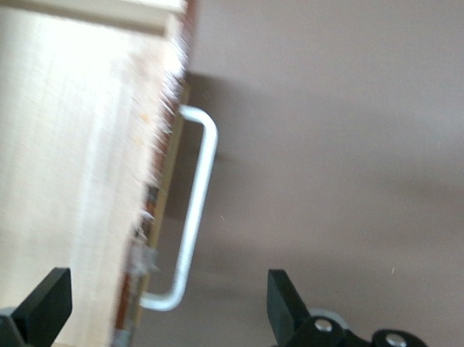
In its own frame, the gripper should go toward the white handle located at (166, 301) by 1.1 centimeters to the left and 7.7 centimeters down.
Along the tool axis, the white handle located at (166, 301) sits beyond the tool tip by 11.7 centimeters.
